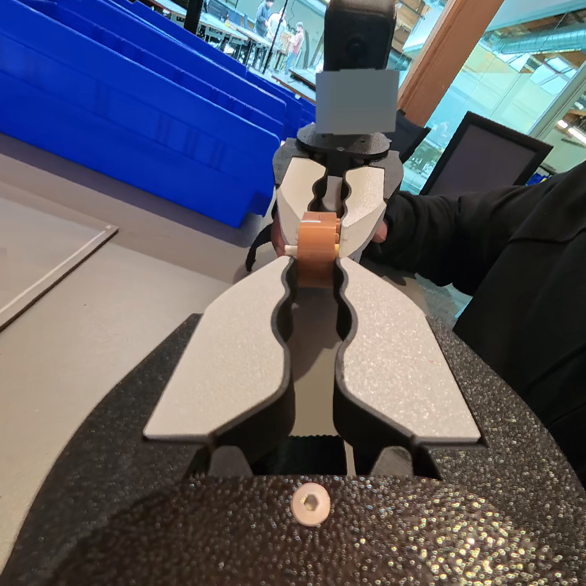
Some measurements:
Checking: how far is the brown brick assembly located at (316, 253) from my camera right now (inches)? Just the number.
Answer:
5.2
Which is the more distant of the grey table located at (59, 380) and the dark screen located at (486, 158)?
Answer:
dark screen
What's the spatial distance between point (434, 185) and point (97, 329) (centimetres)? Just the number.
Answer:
97.4
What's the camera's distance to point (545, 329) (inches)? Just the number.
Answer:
9.9
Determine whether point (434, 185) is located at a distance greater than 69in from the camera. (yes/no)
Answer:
no
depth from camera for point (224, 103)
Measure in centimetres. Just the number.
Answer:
42.4
